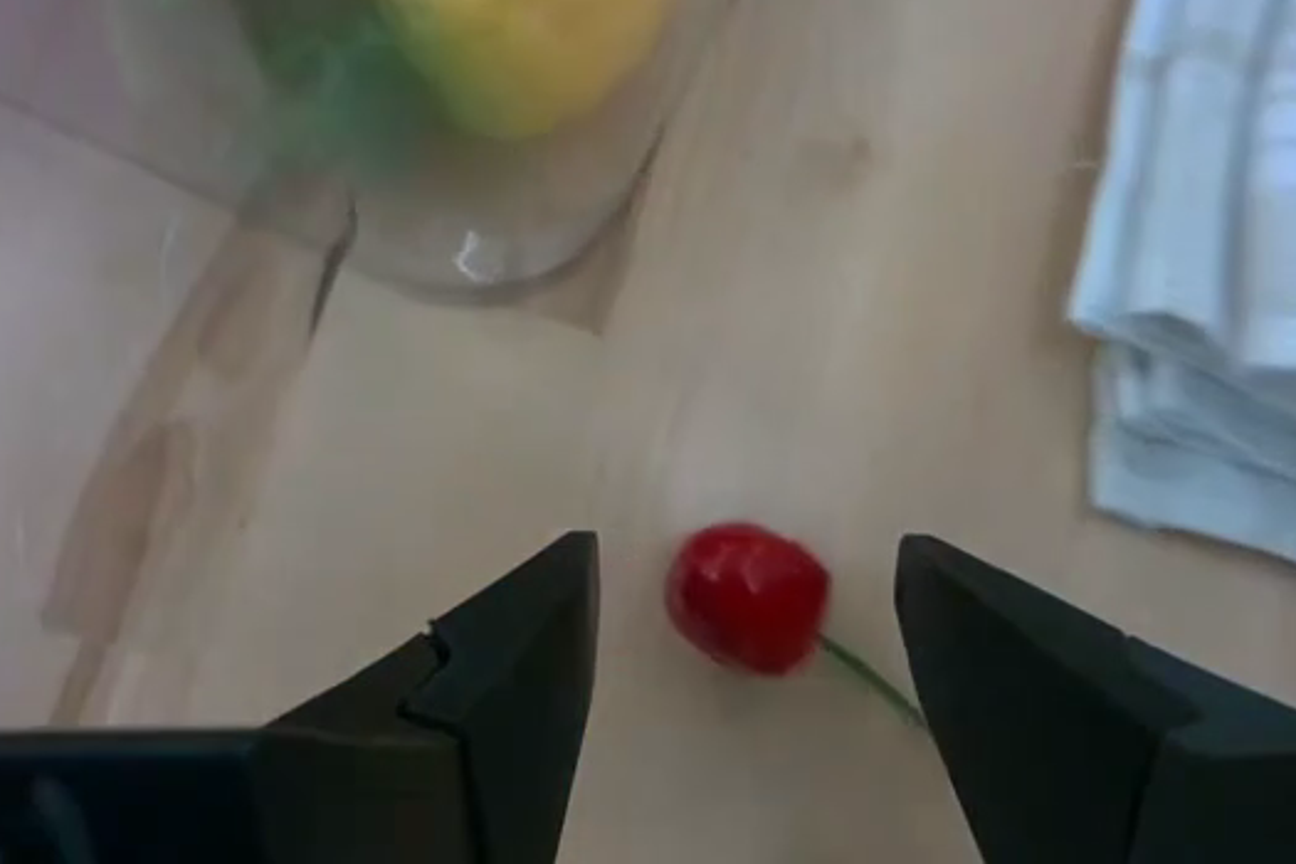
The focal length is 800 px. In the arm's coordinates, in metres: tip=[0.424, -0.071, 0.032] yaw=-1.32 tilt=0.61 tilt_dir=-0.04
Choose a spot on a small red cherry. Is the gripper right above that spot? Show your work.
Small red cherry: at (746, 581)
Going straight down, the gripper lands at: (745, 568)
Offset right in the picture ≈ 0.001 m
Offset up in the picture ≈ -0.001 m
Picture right, in the arm's axes = (cos(yaw), sin(yaw)) = (cos(-1.32), sin(-1.32)) = (0.248, -0.969)
Picture up, in the arm's axes = (-sin(yaw), cos(yaw)) = (0.969, 0.248)
Move = offset right * picture right + offset up * picture up = 0.001 * (0.248, -0.969) + (-0.001) * (0.969, 0.248) = (-0.001, -0.001) m
Target = tip + move = (0.424, -0.071) + (-0.001, -0.001) = (0.423, -0.072) m
Distance to move = sqrt((-0.001)^2 + (-0.001)^2) = 0.001 m
Lined up (within 0.02 m)? 0.001 < 0.02, so yes
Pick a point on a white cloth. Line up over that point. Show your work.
White cloth: at (1267, 294)
Going straight down, the gripper lands at: (745, 568)
Offset right in the picture ≈ 0.078 m
Offset up in the picture ≈ 0.040 m
Picture right, in the arm's axes = (cos(yaw), sin(yaw)) = (cos(-1.32), sin(-1.32)) = (0.248, -0.969)
Picture up, in the arm's axes = (-sin(yaw), cos(yaw)) = (0.969, 0.248)
Move = offset right * picture right + offset up * picture up = 0.078 * (0.248, -0.969) + 0.040 * (0.969, 0.248) = (0.058, -0.066) m
Target = tip + move = (0.424, -0.071) + (0.058, -0.066) = (0.482, -0.137) m
Distance to move = sqrt(0.058^2 + (-0.066)^2) = 0.088 m
Lined up already (within 0.02 m)? 0.088 >= 0.02, so no
